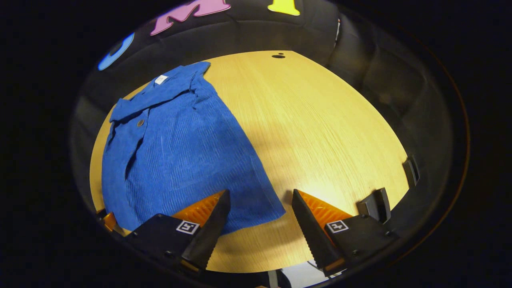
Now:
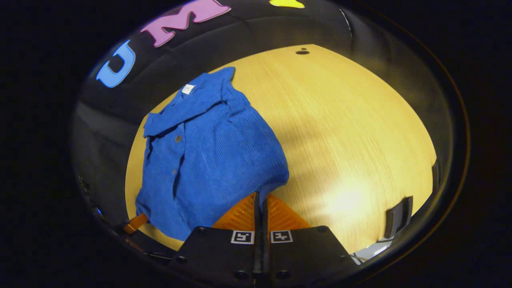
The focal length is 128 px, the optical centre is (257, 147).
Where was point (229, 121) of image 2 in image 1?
[194, 107]
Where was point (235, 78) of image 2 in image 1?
[208, 72]
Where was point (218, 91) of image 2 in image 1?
[189, 81]
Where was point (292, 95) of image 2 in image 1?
[259, 90]
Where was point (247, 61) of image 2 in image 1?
[224, 59]
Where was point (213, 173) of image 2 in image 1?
[168, 158]
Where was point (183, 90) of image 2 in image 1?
[156, 80]
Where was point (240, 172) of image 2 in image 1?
[194, 157]
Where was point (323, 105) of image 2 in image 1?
[288, 101]
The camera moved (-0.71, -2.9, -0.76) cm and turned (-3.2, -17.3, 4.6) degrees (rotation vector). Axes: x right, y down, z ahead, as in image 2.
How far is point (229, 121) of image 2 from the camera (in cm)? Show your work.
In image 1: (194, 107)
Lens distortion: too large to triangulate
Depth ~ 23.5 cm
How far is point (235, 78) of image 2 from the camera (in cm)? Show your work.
In image 1: (208, 72)
Lens distortion: too large to triangulate
Depth ~ 34.1 cm
